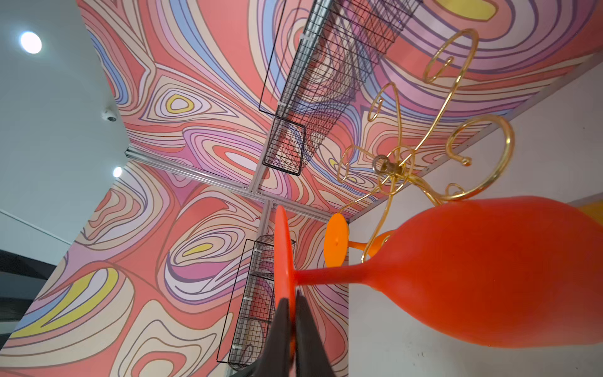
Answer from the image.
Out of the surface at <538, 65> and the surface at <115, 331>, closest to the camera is the surface at <538, 65>.
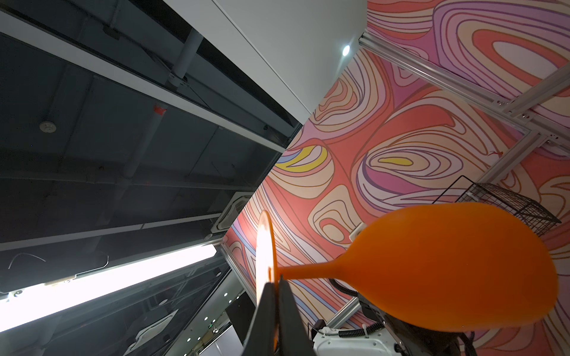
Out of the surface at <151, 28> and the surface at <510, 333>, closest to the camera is the surface at <510, 333>.
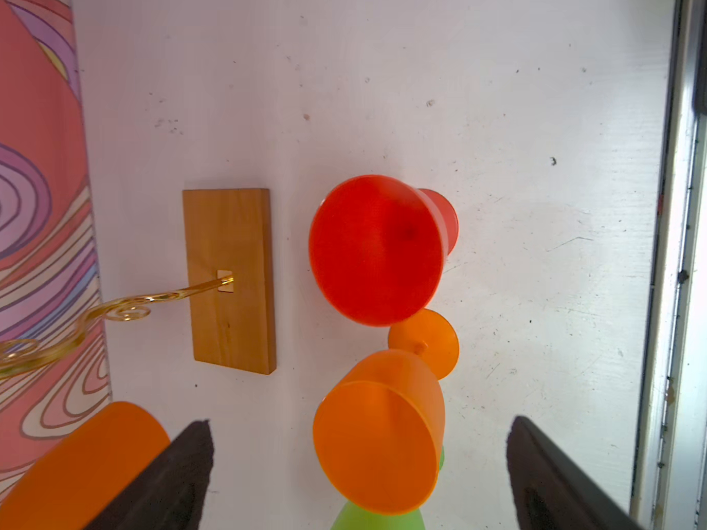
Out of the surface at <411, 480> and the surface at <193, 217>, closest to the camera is the surface at <411, 480>.
